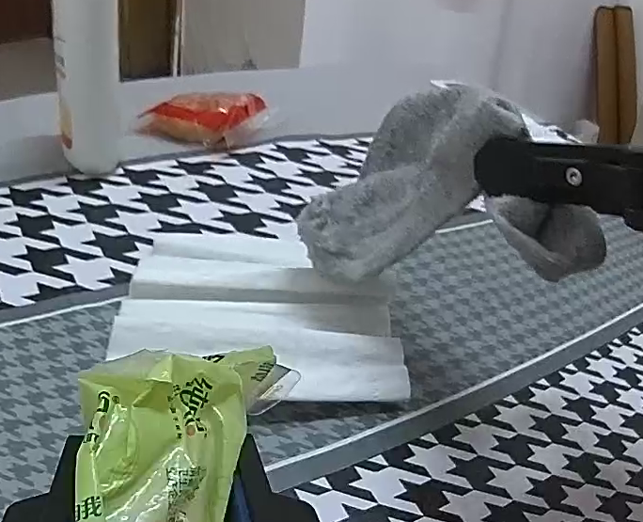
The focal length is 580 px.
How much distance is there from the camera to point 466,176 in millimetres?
190

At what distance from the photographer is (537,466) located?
202 millimetres

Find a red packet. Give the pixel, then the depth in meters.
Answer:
(206, 114), 0.366 meters

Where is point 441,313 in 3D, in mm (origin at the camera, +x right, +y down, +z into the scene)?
(57, 23, 267)

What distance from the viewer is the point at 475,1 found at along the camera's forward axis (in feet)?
5.083

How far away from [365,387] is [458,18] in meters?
1.584

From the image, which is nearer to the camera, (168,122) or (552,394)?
(552,394)

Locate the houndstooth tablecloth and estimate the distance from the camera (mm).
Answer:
(483, 495), 187 mm

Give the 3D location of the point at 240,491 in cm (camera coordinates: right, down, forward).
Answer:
(-1.3, 3.9, 9.2)

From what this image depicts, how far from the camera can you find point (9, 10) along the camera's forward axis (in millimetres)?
2918

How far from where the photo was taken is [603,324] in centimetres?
28.7

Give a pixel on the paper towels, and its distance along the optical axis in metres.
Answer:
(248, 325), 0.210 metres

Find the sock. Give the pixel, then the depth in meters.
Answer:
(399, 194), 0.205 meters

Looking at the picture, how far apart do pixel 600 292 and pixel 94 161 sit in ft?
0.998

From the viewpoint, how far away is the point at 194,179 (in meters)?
0.331

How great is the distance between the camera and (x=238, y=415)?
101 mm

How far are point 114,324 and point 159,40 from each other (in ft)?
8.707

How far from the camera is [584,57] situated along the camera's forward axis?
1.963 meters

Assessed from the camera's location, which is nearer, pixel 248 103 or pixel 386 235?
pixel 386 235

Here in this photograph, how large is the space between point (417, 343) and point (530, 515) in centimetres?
9.0

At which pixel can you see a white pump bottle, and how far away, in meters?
(86, 43), 0.274 meters
